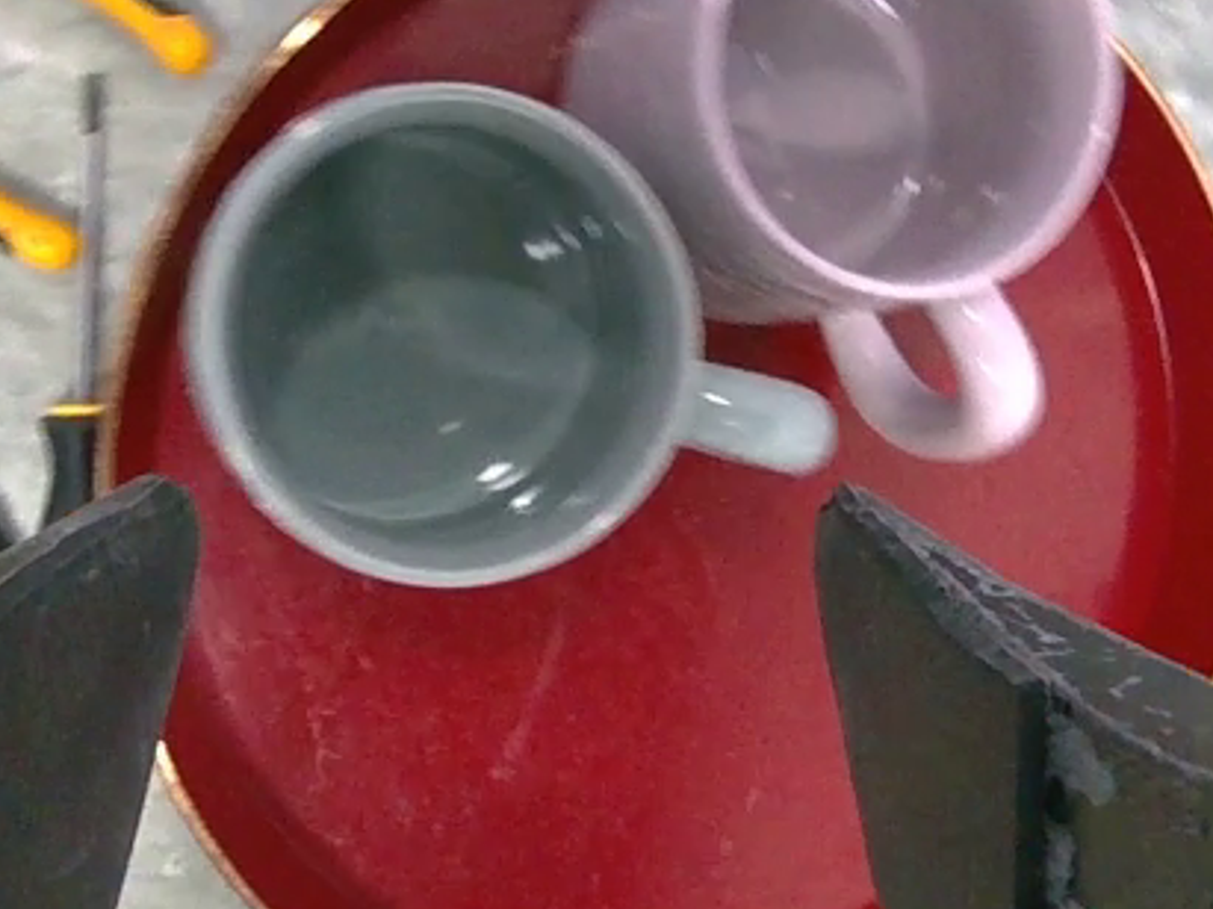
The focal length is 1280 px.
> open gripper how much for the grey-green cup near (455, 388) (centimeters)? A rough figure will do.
Around 9 cm.
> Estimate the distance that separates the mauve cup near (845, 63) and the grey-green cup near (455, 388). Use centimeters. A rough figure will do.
Around 13 cm.
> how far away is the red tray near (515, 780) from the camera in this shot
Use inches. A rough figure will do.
Around 13 in.
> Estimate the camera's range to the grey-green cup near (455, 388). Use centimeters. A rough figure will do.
Around 31 cm.
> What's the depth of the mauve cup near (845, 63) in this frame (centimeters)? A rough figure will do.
Around 33 cm.
